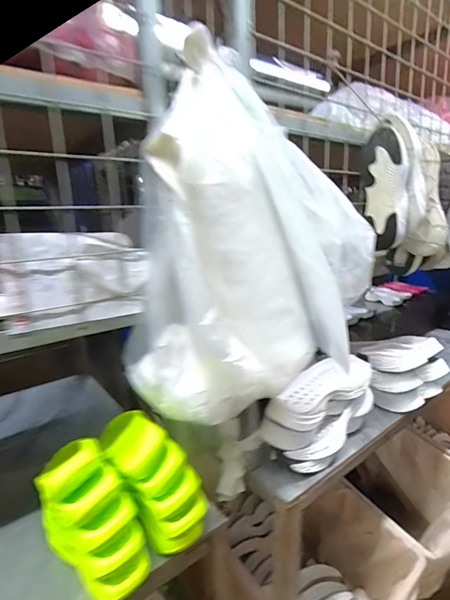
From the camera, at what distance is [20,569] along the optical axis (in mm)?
529

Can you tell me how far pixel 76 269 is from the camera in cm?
49.6

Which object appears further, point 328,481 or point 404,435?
point 404,435

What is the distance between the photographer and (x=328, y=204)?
1.898ft

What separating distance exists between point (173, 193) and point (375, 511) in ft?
3.832

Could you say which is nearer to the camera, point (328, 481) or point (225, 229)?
point (225, 229)

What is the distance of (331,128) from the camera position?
71.8 cm

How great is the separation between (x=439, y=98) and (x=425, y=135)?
0.153 metres

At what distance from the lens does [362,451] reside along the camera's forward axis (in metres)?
0.792

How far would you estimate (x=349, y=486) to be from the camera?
1.191 meters

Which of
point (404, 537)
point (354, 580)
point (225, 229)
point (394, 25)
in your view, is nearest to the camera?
point (225, 229)

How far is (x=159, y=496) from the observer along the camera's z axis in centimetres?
51.6

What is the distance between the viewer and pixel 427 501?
1.438 meters

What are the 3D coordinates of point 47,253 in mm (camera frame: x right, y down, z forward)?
(-237, -62, 471)

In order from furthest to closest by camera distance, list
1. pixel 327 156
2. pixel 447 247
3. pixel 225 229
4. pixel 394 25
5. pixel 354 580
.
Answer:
pixel 354 580, pixel 447 247, pixel 394 25, pixel 327 156, pixel 225 229

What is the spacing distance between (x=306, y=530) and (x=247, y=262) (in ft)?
3.840

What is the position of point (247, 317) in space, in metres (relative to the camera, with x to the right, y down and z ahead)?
(0.034, 0.026, 0.545)

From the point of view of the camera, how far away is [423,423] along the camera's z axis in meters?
1.827

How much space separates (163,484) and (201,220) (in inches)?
15.33

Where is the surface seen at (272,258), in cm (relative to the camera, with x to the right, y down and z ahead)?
(7.7, -6.7, 57.4)

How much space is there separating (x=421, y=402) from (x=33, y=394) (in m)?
1.104

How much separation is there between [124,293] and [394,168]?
591 mm

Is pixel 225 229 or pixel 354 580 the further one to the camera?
pixel 354 580
